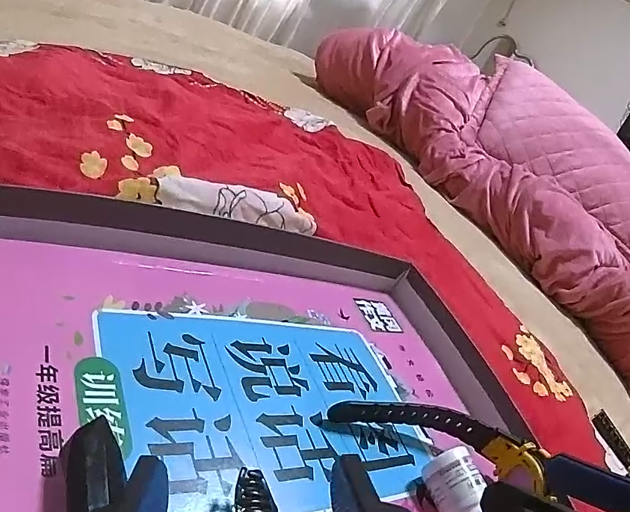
[request] Tell me the distance between the camera and the surface at column 435, row 1.
a) 586.2 cm b) 283.6 cm c) 1211.9 cm d) 2505.4 cm
[reply] b
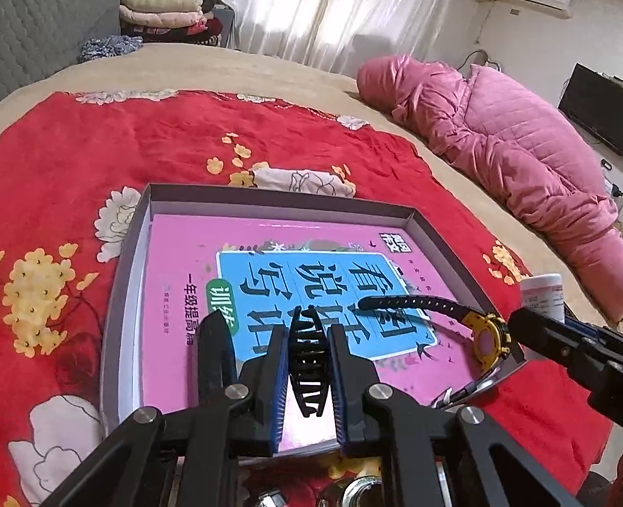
[request] Tell me the distance between the camera and the surface at column 297, row 112.
a) 59.2 cm b) 87.7 cm
[reply] a
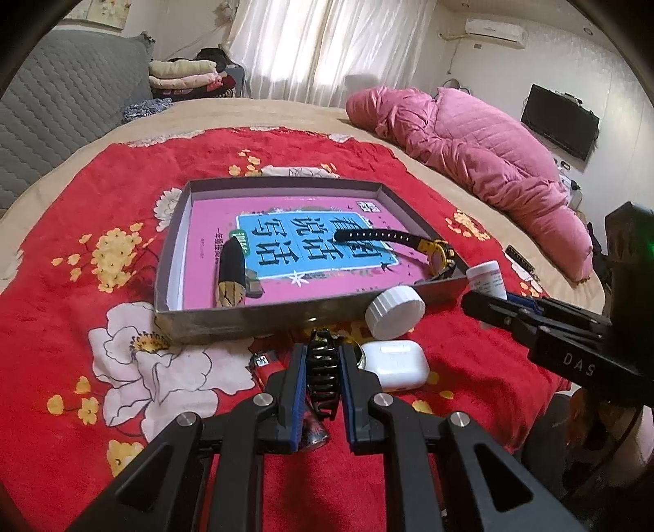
[request] Tell me the distance between the camera and the surface at column 504, row 136.
a) 66.7 cm b) 309.6 cm c) 667.0 cm d) 143.7 cm
[reply] a
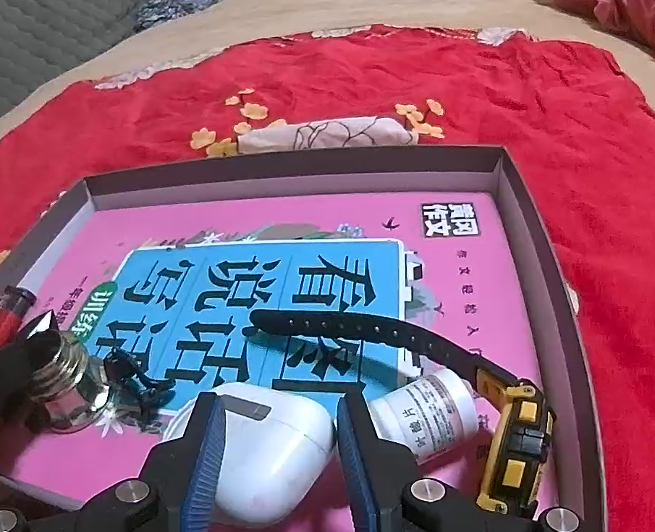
[request] Tell me the distance between the camera and the surface at column 480, row 247.
a) 5.9 cm b) 22.6 cm c) 11.6 cm
[reply] b
